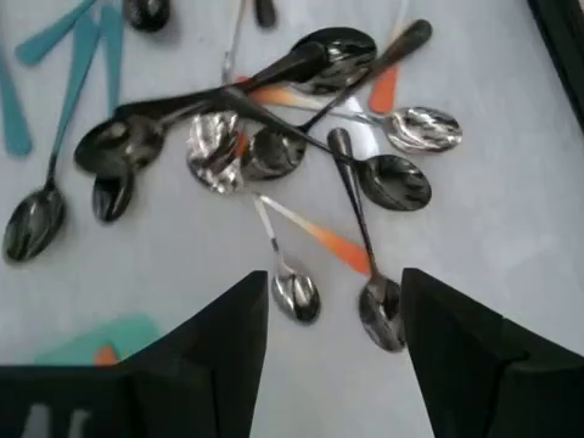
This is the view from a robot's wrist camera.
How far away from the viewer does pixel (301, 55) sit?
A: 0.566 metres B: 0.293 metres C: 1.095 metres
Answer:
B
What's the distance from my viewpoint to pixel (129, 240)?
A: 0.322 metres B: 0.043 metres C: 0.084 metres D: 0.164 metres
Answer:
A
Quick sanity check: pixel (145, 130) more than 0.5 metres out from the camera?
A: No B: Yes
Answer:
A
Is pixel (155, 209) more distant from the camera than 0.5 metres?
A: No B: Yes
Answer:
A
